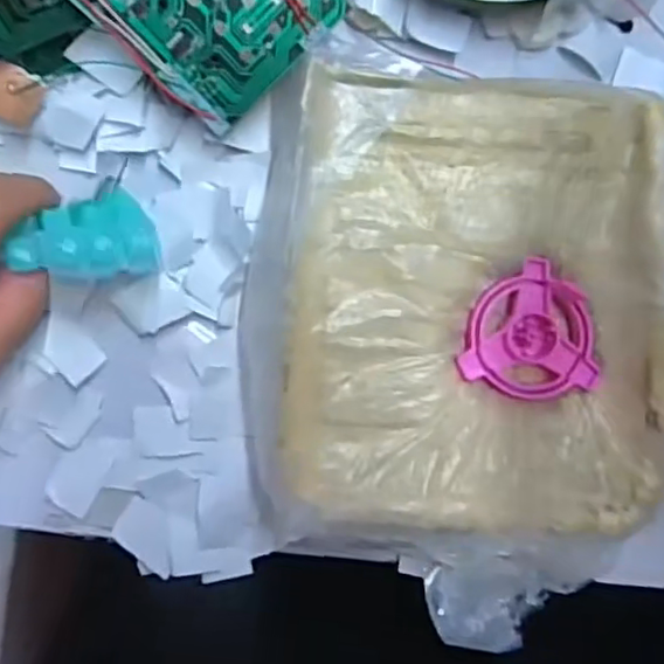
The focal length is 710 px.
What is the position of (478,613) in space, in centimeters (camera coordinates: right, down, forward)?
(5.4, 10.3, 28.2)

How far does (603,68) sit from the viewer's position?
0.307 metres

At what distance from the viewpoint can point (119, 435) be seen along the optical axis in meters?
0.304

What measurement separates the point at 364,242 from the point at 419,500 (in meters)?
0.099

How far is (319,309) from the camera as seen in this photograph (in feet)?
0.914

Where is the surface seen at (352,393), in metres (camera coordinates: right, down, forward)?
(0.008, 0.023, 0.285)

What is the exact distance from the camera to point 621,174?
0.283m

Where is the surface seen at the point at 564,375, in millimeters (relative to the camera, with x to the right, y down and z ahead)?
(93, 16, 292)

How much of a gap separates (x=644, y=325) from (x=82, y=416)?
0.230m

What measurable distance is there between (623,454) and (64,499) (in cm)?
22.6

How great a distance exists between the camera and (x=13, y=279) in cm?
25.3

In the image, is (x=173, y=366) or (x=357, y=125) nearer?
(x=357, y=125)

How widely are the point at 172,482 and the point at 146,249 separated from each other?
99mm

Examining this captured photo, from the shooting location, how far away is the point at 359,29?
0.297 metres

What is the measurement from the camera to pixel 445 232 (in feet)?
0.927

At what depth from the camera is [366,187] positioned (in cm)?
28.0

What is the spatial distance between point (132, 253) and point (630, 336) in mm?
197

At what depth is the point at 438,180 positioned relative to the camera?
0.281m

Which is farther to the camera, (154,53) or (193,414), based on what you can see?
(193,414)

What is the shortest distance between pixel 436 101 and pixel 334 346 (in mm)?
108
